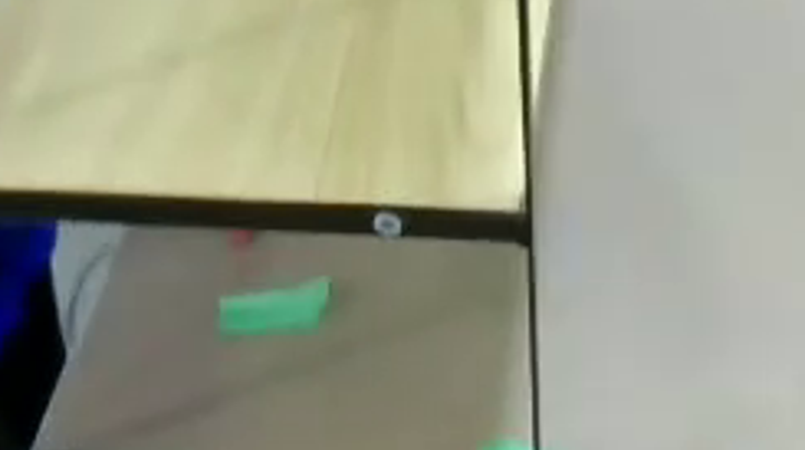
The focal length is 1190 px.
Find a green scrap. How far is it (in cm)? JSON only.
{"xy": [297, 310], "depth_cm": 49.6}
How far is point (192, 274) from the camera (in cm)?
51.7
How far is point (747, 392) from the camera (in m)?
0.458
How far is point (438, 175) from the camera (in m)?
0.316
